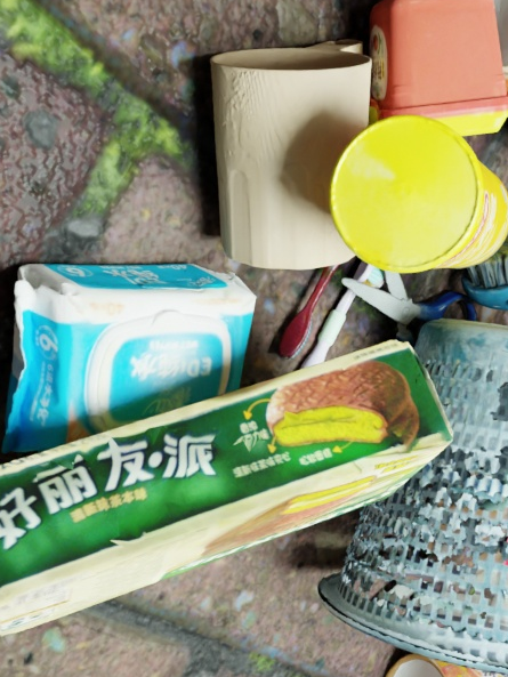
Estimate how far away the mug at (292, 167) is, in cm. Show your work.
Edges: (294, 47), (292, 270)
Real size ≈ 12.4 cm
Size in the image = √((294 − 292)² + (270 − 47)²) = 223 px
Focal length ≈ 1050 px
Distance = focal length × real size / size in the image = 1050 × 12.4 / 223 = 58.4 cm
